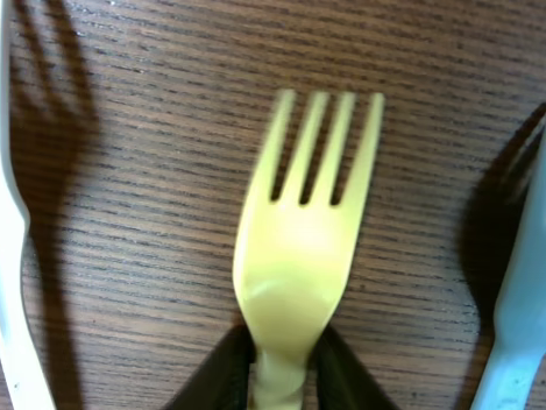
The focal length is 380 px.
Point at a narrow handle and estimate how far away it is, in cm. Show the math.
Position in the image: (511, 367)
Opposite edges: (482, 378), (527, 393)
Size in pixels = √((527 − 482)² + (393 − 378)²) = 47 px
True size ≈ 1.2 cm
Distance = focal length × true size / size in pixels = 380 × 1.2 / 47 = 9.7 cm
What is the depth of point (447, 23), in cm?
6.8
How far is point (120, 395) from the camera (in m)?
0.10
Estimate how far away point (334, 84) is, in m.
0.07
